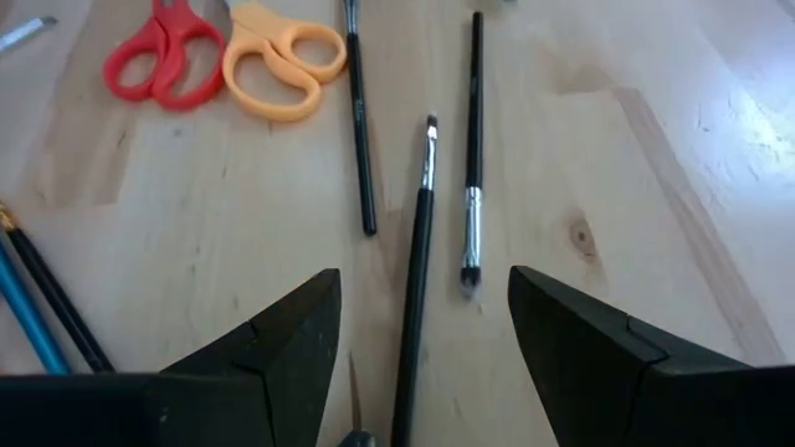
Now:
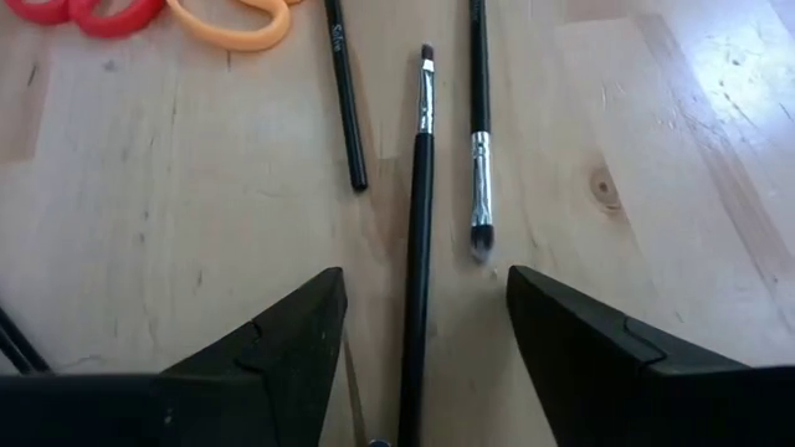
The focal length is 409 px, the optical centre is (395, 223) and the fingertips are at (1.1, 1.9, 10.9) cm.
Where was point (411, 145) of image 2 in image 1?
[415, 198]
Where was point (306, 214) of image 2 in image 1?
[325, 254]
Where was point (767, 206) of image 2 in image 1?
[733, 255]
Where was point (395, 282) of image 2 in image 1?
[396, 314]
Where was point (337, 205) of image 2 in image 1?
[350, 248]
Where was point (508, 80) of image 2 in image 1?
[501, 142]
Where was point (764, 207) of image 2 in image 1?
[730, 256]
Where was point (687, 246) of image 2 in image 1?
[657, 289]
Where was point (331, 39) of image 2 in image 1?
[353, 111]
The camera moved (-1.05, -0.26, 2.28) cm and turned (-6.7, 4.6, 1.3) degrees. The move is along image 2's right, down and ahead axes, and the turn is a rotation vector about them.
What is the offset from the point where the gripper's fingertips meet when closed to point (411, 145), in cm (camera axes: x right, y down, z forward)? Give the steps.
Same point in image 1: (415, 198)
Lens distortion: small
Corrected for the turn = (415, 198) rotated by (6.7, -4.6, -1.3) degrees = (381, 149)
Shift in x = 381 - 411 = -30 px
Pixels from centre = 381 - 395 = -14 px
Depth = (focal length * move right - pixels from centre * move ahead) / shift = (409 * (-1.05) - (-14) * 2.28) / (-30) = (-429.45 - (-31.92)) / (-30) = -397.53 / (-30) = 13.3 cm
Right of the camera = (x - centre x) * depth / focal length = (411 - 395) * 13.3 / 409 = 0.5 cm
Down from the camera = (y - centre y) * depth / focal length = (145 - 223) * 13.3 / 409 = -2.5 cm
From the fingertips = (right, down, depth) - fingertips = (0.5, -2.5, 13.3) - (1.1, 1.9, 10.9) = (-0.6, -4.4, 2.4) cm
Is that point where the fingertips would close? no
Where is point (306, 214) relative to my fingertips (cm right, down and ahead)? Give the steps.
Same point in image 1: (325, 254)
Lens distortion: small
Corrected for the turn = (325, 254) rotated by (6.7, -4.6, -1.3) degrees = (291, 208)
Shift in x = 291 - 306 = -15 px
Pixels from centre = 291 - 395 = -104 px
Depth = (focal length * move right - pixels from centre * move ahead) / shift = (409 * (-1.05) - (-104) * 2.28) / (-15) = (-429.45 - (-237.12)) / (-15) = -192.33 / (-15) = 12.8 cm
Right of the camera = (x - centre x) * depth / focal length = (306 - 395) * 12.8 / 409 = -2.8 cm
Down from the camera = (y - centre y) * depth / focal length = (214 - 223) * 12.8 / 409 = -0.3 cm
From the fingertips = (right, down, depth) - fingertips = (-2.8, -0.3, 12.8) - (1.1, 1.9, 10.9) = (-3.9, -2.2, 1.9) cm
Is that point where the fingertips would close? no
